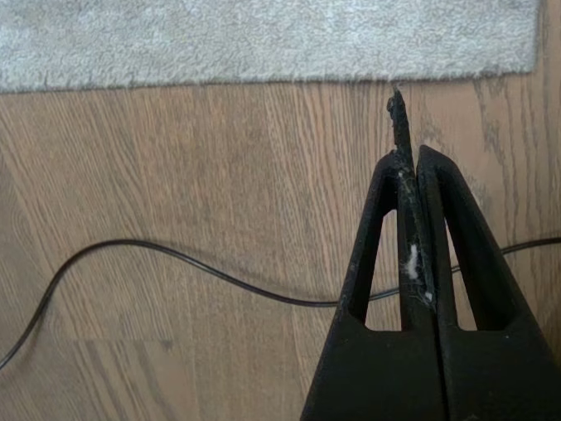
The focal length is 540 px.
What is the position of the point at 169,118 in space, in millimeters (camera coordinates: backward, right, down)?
(-507, -98, -84)

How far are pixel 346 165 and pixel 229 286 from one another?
0.608ft

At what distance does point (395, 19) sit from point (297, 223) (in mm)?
217

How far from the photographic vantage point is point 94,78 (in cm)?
49.5

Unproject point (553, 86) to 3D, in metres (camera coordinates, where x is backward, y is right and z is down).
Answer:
(-0.427, 0.235, -0.106)

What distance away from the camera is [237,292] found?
0.580m

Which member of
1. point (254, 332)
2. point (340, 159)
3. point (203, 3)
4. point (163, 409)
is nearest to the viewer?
point (203, 3)

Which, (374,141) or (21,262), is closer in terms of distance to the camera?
(374,141)

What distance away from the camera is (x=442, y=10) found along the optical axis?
0.396 m

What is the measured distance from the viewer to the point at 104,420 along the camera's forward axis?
701 millimetres

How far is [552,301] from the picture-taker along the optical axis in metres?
0.517

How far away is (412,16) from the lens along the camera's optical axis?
403 millimetres

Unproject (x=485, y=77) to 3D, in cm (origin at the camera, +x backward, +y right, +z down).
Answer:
(-43.6, 17.5, -11.4)

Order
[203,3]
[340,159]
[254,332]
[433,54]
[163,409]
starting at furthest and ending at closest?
[163,409] > [254,332] > [340,159] > [203,3] > [433,54]

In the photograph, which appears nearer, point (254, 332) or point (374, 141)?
point (374, 141)

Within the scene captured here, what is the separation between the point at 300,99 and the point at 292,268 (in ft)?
0.578

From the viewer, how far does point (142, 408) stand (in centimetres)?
68.0

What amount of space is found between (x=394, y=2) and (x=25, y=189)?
400 mm

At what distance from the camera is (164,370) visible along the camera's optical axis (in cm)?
64.7

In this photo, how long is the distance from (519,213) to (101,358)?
19.29 inches

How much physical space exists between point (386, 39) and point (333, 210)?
17.3cm

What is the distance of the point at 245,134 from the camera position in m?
0.500

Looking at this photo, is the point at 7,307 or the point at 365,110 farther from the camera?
the point at 7,307
